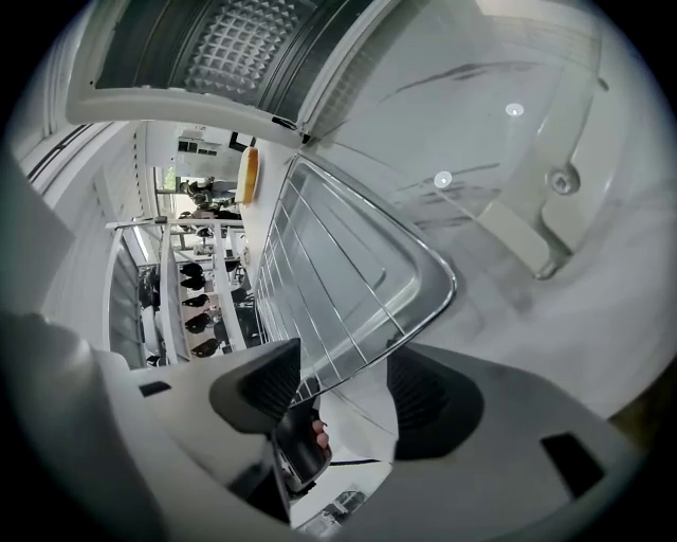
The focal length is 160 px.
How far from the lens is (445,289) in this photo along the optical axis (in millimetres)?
98

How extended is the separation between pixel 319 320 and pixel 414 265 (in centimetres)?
13.8

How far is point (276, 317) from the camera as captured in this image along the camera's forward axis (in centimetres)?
29.4

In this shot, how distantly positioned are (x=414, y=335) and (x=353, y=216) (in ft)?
0.378

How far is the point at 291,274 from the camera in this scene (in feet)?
0.785

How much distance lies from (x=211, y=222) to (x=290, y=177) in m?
1.482

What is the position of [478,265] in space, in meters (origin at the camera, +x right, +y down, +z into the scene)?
(0.086, 0.000, 0.083)

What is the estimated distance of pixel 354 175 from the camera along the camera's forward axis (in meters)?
0.141

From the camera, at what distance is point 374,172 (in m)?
0.126

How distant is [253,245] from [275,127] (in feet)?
0.977

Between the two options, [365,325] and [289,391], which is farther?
[365,325]

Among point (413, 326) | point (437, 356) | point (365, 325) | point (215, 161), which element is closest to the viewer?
point (437, 356)

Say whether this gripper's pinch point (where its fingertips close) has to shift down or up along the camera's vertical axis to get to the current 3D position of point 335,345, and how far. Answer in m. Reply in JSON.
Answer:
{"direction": "down", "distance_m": 0.043}

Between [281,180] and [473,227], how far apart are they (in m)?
0.268

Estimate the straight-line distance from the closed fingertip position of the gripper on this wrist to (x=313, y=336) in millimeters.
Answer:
120

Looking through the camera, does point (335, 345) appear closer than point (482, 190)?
No

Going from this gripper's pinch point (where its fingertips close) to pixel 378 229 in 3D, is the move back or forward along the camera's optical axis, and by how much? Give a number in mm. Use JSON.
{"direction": "forward", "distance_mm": 24}

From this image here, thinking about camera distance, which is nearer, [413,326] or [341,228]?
[413,326]

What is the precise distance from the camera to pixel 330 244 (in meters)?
0.172

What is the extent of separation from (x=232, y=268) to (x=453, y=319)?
2.165 m

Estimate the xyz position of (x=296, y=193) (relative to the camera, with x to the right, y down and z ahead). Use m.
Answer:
(-0.063, -0.101, 0.209)

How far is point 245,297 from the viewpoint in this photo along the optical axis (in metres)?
1.701

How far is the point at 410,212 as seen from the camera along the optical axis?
0.361ft

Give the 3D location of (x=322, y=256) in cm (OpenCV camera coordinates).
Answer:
(-2.3, -1.0, 18.4)

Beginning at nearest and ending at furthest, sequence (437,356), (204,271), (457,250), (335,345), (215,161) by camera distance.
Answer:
1. (437,356)
2. (457,250)
3. (335,345)
4. (204,271)
5. (215,161)

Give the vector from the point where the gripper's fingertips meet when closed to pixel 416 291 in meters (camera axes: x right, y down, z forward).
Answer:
(0.062, -0.033, 0.006)

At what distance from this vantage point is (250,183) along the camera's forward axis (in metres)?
0.307
